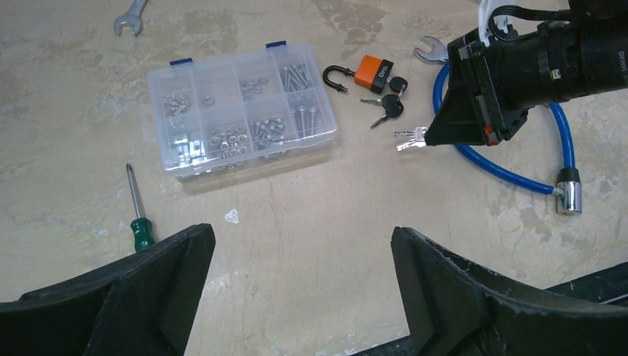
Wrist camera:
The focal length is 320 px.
### If the padlock near (372, 72) is dragged toward the green-handled screwdriver near (141, 220), which side of the padlock near (372, 72) trails, right or left?
right

### Moving the padlock near (372, 72) only sideways to close the gap with the green-handled screwdriver near (141, 220), does it go left or right?
left

